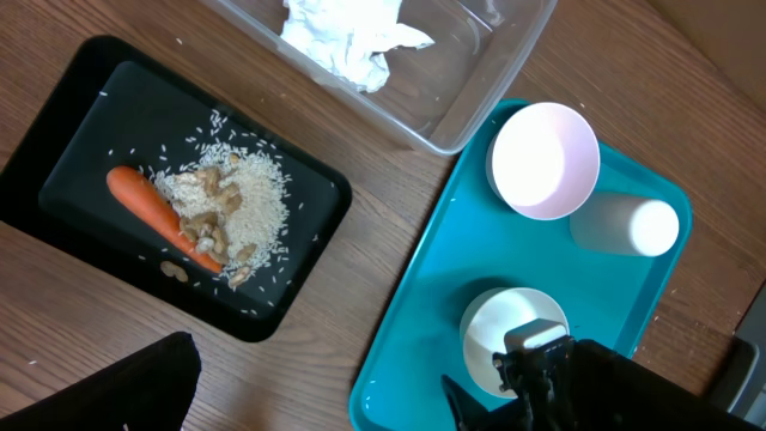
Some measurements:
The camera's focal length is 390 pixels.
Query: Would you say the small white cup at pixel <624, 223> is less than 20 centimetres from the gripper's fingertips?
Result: No
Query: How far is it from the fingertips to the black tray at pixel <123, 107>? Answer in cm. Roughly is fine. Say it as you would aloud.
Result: Forty centimetres
